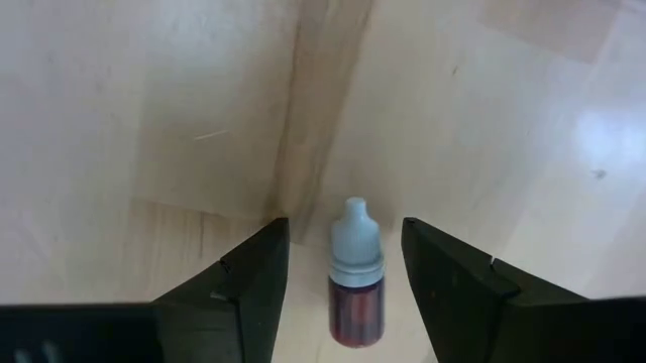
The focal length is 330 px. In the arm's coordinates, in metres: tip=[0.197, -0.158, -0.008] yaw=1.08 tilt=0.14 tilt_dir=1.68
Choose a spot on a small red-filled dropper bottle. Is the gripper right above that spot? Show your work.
Small red-filled dropper bottle: pixel (357, 257)
Spot straight below the gripper: (353, 236)
Offset right in the picture ≈ 0.001 m
Offset up in the picture ≈ -0.003 m
Picture right, in the arm's axes = (cos(yaw), sin(yaw)) = (cos(1.08), sin(1.08)) = (0.471, 0.882)
Picture up, in the arm's axes = (-sin(yaw), cos(yaw)) = (-0.882, 0.471)
Move = offset right × picture right + offset up × picture up = 0.001 × (0.471, 0.882) + (-0.003) × (-0.882, 0.471) = (0.003, -0.001) m
Target = tip + move = (0.197, -0.158) + (0.003, -0.001) = (0.200, -0.159) m
Length of the move = √(0.003² + (-0.001)²) = 0.003 m
Lined up (within 0.02 m)? 0.003 < 0.02, so yes
